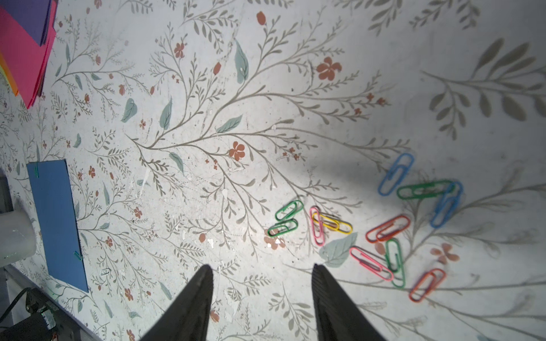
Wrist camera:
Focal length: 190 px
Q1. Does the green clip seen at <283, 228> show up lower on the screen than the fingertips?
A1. no

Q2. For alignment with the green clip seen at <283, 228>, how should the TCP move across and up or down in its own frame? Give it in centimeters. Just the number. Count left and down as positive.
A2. (-1.4, 2.3)

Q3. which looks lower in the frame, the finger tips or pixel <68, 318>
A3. pixel <68, 318>

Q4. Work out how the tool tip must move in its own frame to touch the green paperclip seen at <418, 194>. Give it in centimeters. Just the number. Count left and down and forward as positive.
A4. (-9.1, -2.3, 3.4)

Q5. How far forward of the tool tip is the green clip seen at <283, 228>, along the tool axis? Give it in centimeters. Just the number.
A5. 5.6

